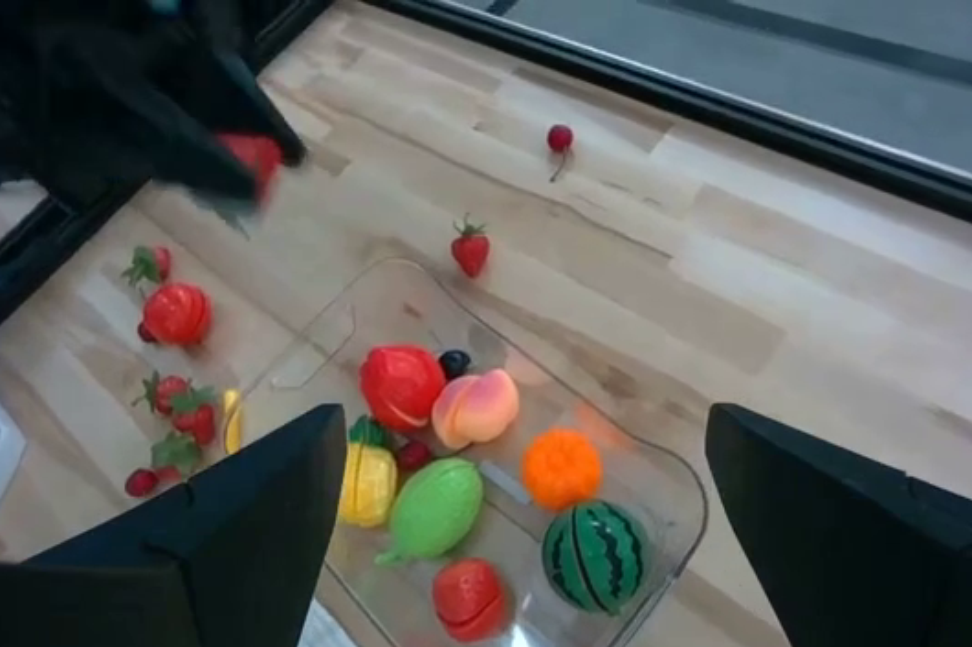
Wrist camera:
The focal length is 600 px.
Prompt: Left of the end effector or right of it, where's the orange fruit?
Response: Right

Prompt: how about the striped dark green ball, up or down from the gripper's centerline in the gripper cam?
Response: Down

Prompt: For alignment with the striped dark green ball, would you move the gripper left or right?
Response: Right

